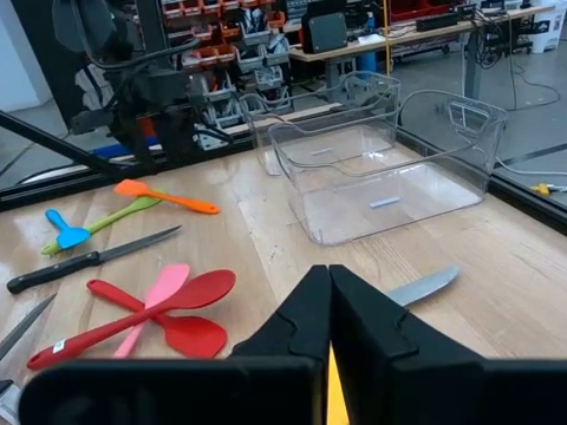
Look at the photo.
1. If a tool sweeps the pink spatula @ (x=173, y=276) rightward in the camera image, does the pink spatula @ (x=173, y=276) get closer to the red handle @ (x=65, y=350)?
No
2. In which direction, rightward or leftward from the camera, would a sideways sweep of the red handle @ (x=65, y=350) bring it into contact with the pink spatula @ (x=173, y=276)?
Rightward
